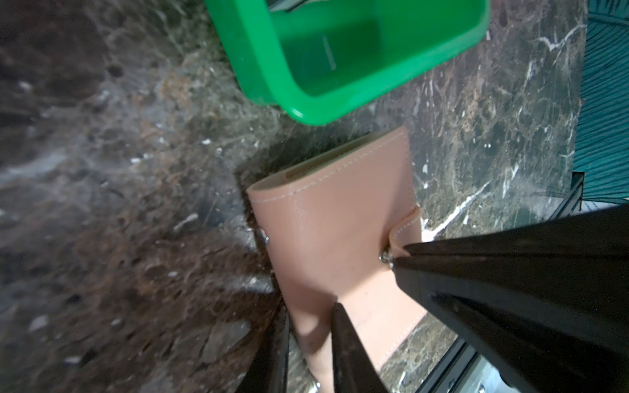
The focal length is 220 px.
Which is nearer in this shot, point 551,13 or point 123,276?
point 123,276

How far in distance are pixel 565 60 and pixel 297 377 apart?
17.23 inches

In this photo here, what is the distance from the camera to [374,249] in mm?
100

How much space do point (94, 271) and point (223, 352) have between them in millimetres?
52

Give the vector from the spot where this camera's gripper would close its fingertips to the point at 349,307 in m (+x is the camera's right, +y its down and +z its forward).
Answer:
(0.019, -0.003, 0.002)

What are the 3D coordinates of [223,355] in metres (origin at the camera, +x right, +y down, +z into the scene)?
(-0.032, 0.060, 0.085)

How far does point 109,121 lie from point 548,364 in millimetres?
149

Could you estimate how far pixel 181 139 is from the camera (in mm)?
70

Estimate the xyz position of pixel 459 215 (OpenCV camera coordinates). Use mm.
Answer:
(120, 19, 175)

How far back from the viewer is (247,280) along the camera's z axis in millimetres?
86

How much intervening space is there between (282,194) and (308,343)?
61 mm

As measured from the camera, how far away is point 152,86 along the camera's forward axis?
6.4 centimetres

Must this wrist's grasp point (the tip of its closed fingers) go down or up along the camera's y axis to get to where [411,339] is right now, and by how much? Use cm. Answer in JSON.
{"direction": "down", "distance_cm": 4.9}

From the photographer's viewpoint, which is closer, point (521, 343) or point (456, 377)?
point (521, 343)

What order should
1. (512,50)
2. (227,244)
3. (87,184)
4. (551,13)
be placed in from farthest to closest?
(551,13)
(512,50)
(227,244)
(87,184)

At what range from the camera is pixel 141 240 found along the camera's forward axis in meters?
0.067

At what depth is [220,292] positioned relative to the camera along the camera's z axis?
8.2 cm

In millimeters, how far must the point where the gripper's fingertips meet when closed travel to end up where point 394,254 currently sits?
46

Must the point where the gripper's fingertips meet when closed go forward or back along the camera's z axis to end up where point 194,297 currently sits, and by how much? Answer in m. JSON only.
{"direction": "back", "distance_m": 0.017}

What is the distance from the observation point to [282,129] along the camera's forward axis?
0.285ft

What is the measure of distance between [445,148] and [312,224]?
0.125m

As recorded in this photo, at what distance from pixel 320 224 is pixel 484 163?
0.603 feet

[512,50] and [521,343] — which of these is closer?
[521,343]

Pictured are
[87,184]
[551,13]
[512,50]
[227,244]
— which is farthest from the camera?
[551,13]

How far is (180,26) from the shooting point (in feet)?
0.217

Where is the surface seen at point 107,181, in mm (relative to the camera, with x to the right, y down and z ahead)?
(-56, -2, 61)

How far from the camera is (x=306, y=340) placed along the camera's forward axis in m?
0.090
